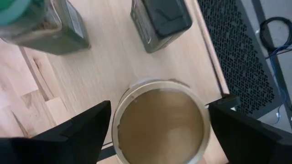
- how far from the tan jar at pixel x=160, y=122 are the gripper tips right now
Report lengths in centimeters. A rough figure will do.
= 2
